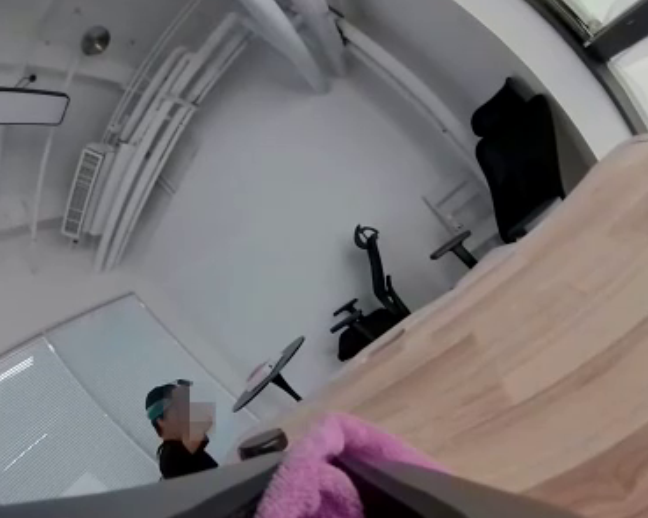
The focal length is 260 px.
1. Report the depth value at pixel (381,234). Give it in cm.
roughly 204.9cm
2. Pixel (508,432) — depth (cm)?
roughly 15.3cm
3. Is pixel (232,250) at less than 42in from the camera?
no
